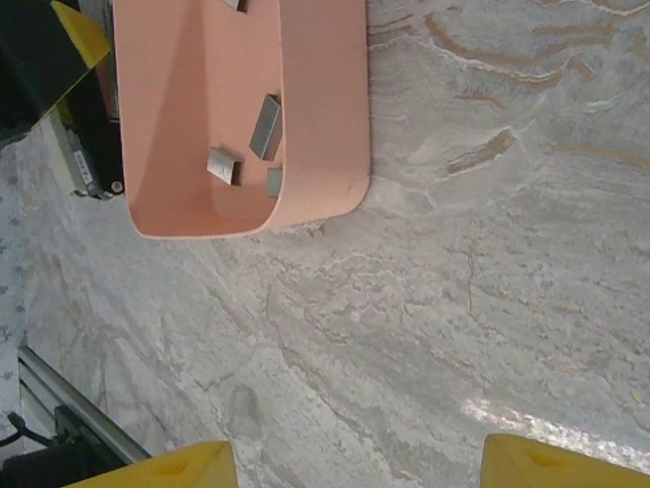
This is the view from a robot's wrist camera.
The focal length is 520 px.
How far back from the lens is the point at x=490, y=238?
Answer: Approximately 6.0 inches
How far back from the lens is the point at x=305, y=7?
Answer: Approximately 6.3 inches
How far back from the lens is the point at x=261, y=467?
Answer: Approximately 10.1 inches
How far back from the lens is the point at x=218, y=20?
Answer: Approximately 10.4 inches
How far back from the lens is the point at x=15, y=391?
Answer: Approximately 27.9 inches
